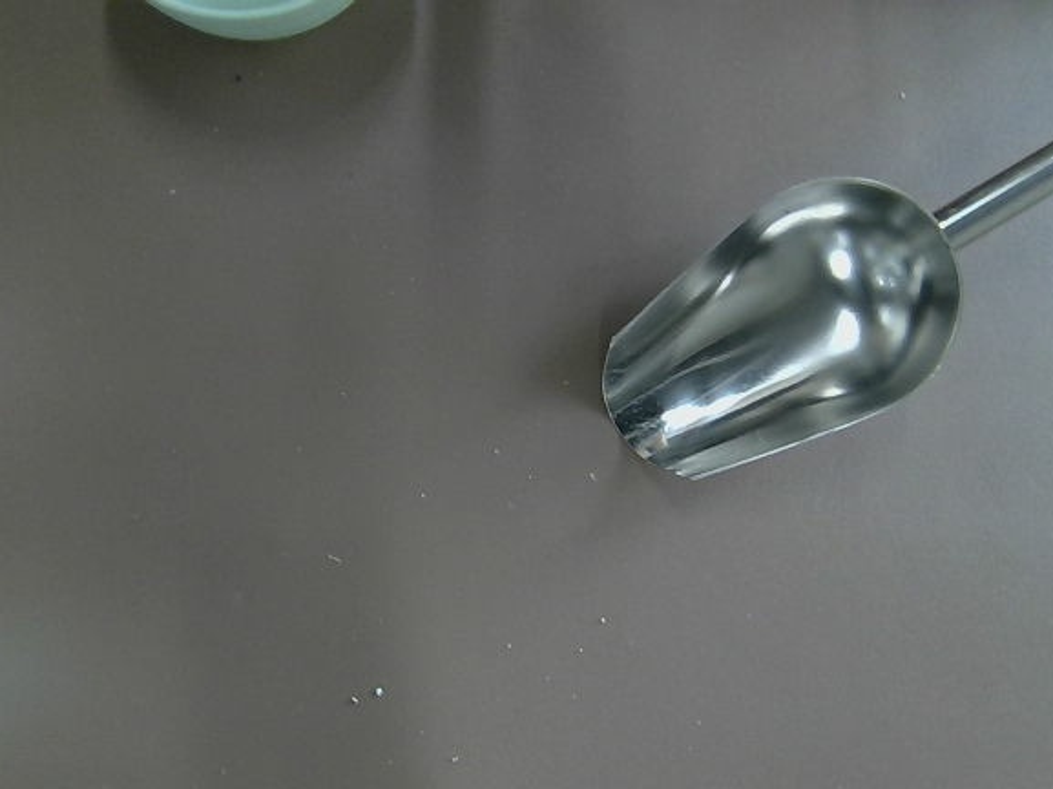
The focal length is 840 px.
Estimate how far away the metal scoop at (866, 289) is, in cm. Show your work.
Physical span ≈ 9.4 cm
Endpoints: (788, 191), (932, 370)
Apparent span = √((932 - 788)² + (370 - 191)²) = 230 px
Distance = focal length · physical span / apparent span = 840 · 9.4 / 230 = 34.3 cm
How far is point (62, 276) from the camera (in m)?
0.369
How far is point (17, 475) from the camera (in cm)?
36.5
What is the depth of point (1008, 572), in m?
0.383
